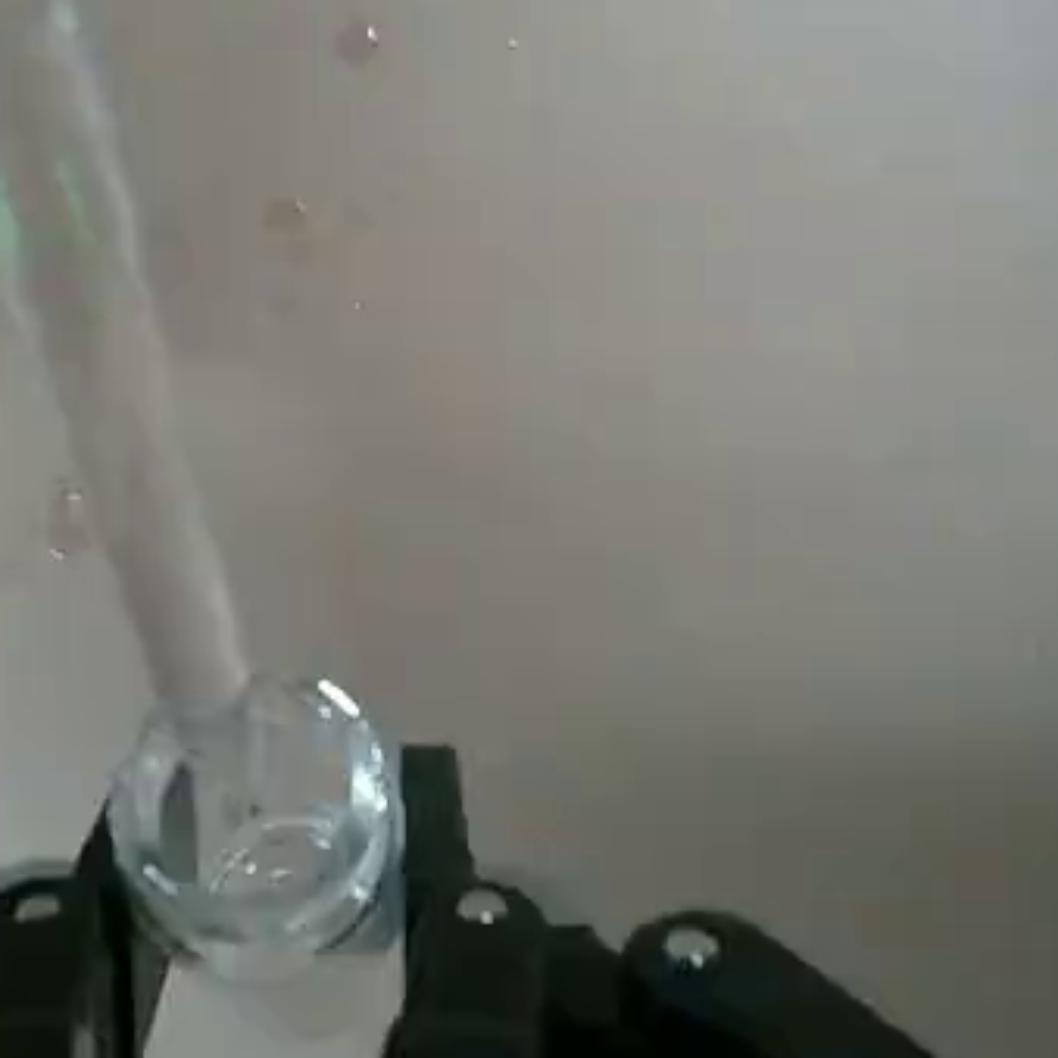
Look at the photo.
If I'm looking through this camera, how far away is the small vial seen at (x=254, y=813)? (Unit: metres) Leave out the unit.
0.132
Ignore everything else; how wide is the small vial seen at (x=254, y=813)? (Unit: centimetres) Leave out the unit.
3.0
